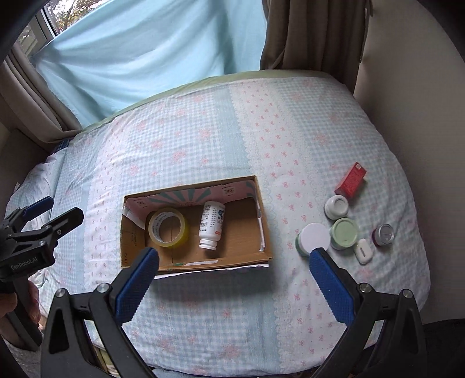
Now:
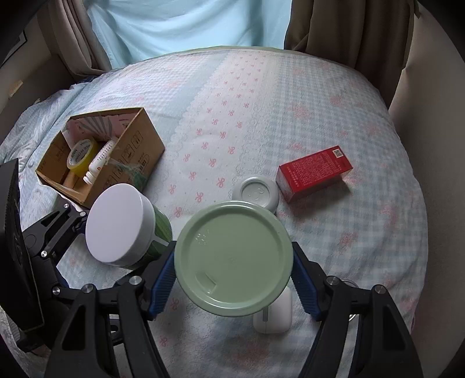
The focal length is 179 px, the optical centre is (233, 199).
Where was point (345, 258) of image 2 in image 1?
[377, 215]
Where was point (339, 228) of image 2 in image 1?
[369, 203]
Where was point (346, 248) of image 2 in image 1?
[375, 210]
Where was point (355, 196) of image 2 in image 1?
[369, 183]
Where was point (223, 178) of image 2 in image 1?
[310, 201]
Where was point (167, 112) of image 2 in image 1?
[231, 164]
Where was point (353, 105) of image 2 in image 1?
[344, 117]
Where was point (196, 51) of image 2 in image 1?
[190, 89]
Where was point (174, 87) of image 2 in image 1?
[212, 137]
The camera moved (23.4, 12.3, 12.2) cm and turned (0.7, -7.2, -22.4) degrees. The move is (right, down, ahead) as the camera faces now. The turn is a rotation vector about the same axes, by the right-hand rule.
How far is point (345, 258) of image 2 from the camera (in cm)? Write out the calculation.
Match in image 1: (377, 215)
Lens distortion: too large to triangulate
Depth by eye ≈ 18.6 cm
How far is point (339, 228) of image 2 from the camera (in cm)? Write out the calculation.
Match in image 1: (369, 203)
Lens distortion: too large to triangulate
Depth by eye ≈ 20.5 cm
